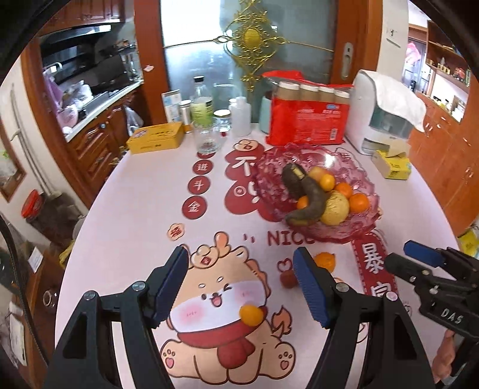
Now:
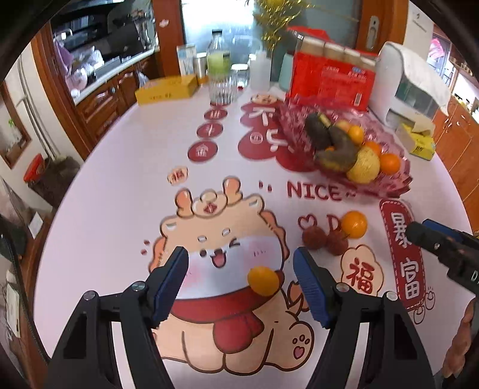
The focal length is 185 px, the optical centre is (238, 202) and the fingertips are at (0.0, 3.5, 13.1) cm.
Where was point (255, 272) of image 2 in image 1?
[244, 308]
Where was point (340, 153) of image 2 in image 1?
[309, 208]
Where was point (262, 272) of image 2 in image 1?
[249, 308]
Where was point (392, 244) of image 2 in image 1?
[363, 273]
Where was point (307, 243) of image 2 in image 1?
[284, 283]
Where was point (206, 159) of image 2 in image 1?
[198, 215]
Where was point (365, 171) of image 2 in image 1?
[333, 216]
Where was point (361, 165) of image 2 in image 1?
[330, 212]
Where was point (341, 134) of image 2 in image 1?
[312, 186]
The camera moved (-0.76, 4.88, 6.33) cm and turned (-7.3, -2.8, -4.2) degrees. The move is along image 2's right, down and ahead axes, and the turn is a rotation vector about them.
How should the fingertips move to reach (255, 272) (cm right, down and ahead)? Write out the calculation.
Same point in image 1: (244, 308)
Lens distortion: too large to triangulate
Depth ~ 18.6 cm
Right of the camera ~ 1.8 cm
Down from the camera ~ 7.4 cm
From the fingertips = (right, down, depth) - fingertips = (1.8, 7.4, 18.6) - (0.0, 3.5, 13.1) = (1.8, 3.9, 5.5) cm
Is that point where the fingertips would close? no
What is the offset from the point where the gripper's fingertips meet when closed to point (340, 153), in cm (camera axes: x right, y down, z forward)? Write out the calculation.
Same point in image 1: (309, 208)
Lens distortion: too large to triangulate
Depth ~ 20.6 cm
Right of the camera ~ 13.2 cm
Down from the camera ~ -6.5 cm
From the fingertips = (right, down, depth) - fingertips = (13.2, -6.5, 20.6) - (0.0, 3.5, 13.1) = (13.2, -10.0, 7.5) cm
Is that point where the fingertips would close? no
